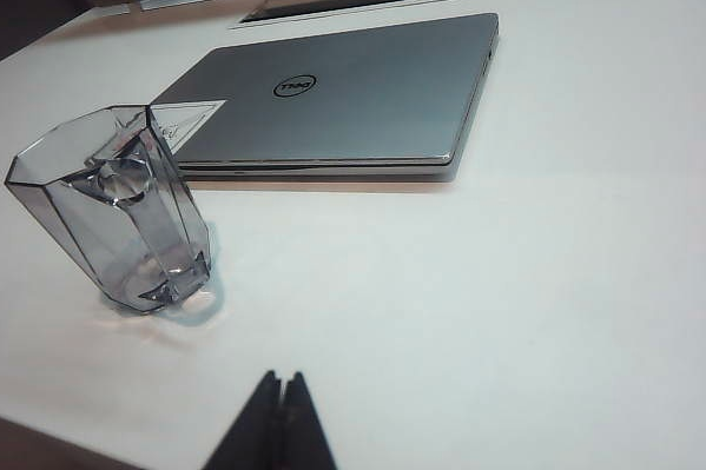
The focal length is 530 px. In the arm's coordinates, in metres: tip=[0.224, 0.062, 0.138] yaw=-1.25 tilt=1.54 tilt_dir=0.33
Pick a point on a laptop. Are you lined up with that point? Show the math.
Laptop: at (354, 92)
Where the gripper would land if lowered straight down: below the image
Gap right in the image ≈ -0.007 m
Gap up in the image ≈ 0.343 m
Image right, in the arm's axes = (cos(yaw), sin(yaw)) = (cos(-1.25), sin(-1.25)) = (0.315, -0.949)
Image up, in the arm's axes = (-sin(yaw), cos(yaw)) = (0.949, 0.315)
Move = gap right × image right + gap up × image up = -0.007 × (0.315, -0.949) + 0.343 × (0.949, 0.315) = (0.323, 0.115) m
New position = tip + move = (0.224, 0.062) + (0.323, 0.115) = (0.547, 0.177) m
Distance to move = √(0.323² + 0.115²) = 0.343 m
Lined up (within 0.02 m)? 0.343 ≥ 0.02, so no
